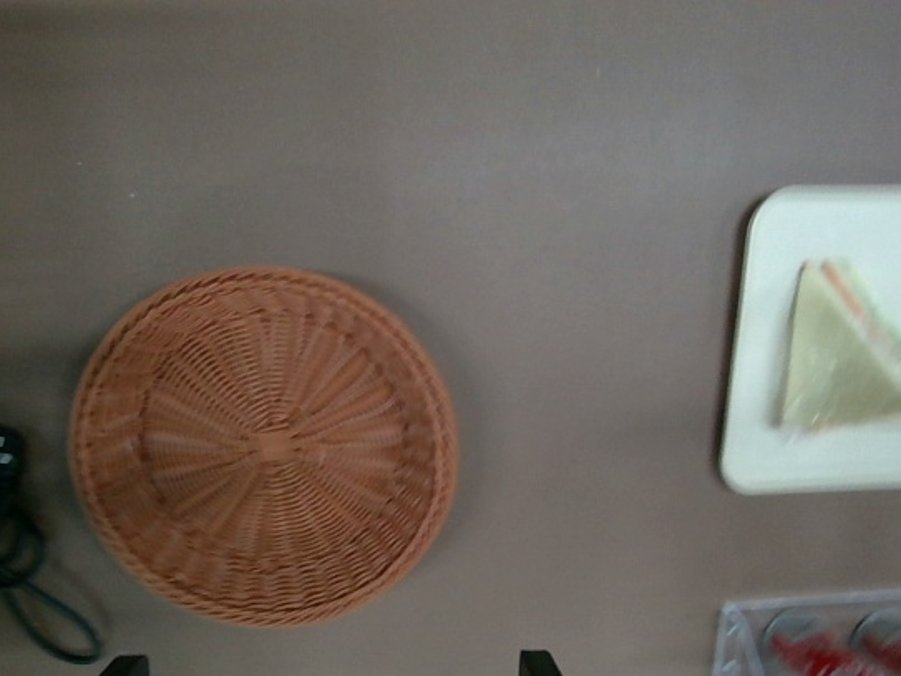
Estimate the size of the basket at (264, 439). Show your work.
Physical size ≈ 28.9 cm
Edges: (72, 446), (457, 446)
Size in the image = 457 - 72 = 385 px
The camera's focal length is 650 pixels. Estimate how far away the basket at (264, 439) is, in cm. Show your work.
Distance from the camera = focal length · physical size / size in the image = 650 · 28.9 / 385 = 48.8 cm
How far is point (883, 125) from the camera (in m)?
0.525
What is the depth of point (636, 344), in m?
0.555
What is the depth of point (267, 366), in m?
0.515
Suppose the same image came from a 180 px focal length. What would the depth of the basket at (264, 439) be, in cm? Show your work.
Distance from the camera = focal length · physical size / size in the image = 180 · 28.9 / 385 = 13.5 cm
